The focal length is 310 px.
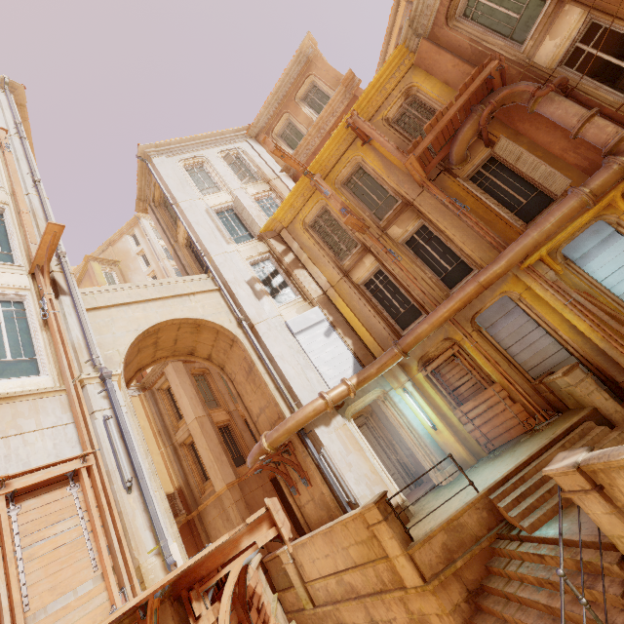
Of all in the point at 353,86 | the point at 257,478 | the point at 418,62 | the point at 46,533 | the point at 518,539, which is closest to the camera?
the point at 46,533

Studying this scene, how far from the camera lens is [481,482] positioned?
801cm

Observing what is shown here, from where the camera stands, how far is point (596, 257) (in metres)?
8.68

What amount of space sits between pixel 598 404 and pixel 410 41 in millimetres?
12996

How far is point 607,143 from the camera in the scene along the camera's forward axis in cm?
768

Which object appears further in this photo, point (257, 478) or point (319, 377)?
point (257, 478)

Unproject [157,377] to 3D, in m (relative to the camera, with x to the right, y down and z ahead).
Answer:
(-9.79, 4.17, 19.77)

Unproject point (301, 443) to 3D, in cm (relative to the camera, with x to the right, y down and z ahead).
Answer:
(-33, 419, 997)

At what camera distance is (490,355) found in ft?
32.1

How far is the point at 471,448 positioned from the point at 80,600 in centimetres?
1014

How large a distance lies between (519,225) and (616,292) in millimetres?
3034

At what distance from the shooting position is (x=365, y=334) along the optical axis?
39.5 ft

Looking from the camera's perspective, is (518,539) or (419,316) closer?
(518,539)

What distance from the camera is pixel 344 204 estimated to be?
12.4 m

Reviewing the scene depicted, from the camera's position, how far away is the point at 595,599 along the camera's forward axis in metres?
4.57

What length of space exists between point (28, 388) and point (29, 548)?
3.27m

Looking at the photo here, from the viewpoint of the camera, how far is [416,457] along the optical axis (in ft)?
37.7

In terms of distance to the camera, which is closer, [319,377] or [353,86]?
[319,377]

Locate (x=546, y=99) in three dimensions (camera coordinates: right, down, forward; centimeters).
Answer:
(627, -567, 834)

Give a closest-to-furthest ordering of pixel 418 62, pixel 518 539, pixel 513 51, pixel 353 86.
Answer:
pixel 518 539
pixel 513 51
pixel 418 62
pixel 353 86

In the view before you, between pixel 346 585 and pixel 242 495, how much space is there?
29.1 feet

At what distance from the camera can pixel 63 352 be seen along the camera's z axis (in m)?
7.49

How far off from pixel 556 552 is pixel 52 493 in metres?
9.07
